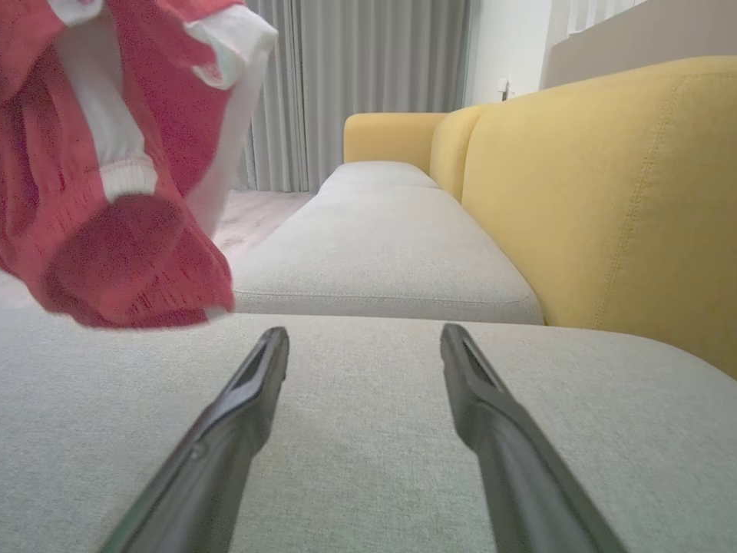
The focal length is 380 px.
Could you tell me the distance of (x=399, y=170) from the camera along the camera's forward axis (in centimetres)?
214.9

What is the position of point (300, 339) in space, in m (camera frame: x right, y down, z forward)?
(-0.070, 0.064, 0.380)

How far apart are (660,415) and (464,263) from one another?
1.361 ft

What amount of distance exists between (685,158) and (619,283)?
17.0cm

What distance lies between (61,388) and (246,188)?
12.308 ft

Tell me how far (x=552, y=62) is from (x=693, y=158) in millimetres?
1347

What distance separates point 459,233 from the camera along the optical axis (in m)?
0.856

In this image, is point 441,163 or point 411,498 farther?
point 441,163

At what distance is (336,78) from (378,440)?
369.6cm

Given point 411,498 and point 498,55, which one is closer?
point 411,498

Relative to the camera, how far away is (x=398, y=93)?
347.1 centimetres

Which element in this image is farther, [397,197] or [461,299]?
[397,197]

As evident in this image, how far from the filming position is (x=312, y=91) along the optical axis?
348.1 cm

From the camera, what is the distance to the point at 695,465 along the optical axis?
0.786 ft

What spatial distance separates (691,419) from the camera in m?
0.285

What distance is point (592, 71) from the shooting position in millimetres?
1233

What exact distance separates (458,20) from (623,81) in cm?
328.6

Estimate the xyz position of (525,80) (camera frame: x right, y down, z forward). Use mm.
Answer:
(731, -914, 1838)

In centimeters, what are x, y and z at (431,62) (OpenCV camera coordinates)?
(54.0, -183.2, 338.7)

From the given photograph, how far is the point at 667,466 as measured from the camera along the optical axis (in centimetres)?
23.7

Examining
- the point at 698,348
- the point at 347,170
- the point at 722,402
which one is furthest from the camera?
the point at 347,170

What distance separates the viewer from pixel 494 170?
1.106m

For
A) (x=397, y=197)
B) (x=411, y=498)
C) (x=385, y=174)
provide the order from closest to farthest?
(x=411, y=498), (x=397, y=197), (x=385, y=174)
